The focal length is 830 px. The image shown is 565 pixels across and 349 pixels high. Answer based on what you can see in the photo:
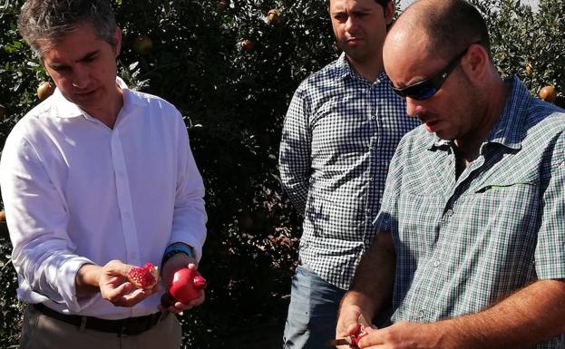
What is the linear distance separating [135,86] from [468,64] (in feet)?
6.84

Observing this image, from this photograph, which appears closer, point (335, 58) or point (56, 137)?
point (56, 137)

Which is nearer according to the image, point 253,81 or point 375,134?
point 375,134

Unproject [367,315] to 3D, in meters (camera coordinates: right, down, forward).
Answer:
(0.29, 0.48, 2.86)

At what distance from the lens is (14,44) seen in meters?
4.52

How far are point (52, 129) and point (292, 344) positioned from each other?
5.90 feet

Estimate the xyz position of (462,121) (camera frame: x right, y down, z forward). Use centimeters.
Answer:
(58, -17, 265)

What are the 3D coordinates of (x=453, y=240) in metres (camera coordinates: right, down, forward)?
(0.54, 0.21, 2.61)

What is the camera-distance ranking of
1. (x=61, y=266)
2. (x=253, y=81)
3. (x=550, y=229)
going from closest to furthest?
(x=550, y=229), (x=61, y=266), (x=253, y=81)

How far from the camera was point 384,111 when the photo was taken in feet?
13.3

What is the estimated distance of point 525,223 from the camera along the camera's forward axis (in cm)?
245

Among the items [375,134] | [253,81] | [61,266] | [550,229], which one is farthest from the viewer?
[253,81]

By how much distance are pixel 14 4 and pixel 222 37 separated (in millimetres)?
1356

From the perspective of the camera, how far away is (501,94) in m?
2.69

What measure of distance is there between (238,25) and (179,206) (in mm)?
2640

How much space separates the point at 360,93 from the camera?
4105 mm

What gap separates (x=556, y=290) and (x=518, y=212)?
25 cm

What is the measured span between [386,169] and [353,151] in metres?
0.19

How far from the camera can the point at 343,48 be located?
4.22m

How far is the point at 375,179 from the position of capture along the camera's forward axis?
3.99 m

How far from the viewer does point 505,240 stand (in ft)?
8.11

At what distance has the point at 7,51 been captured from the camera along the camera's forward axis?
181 inches
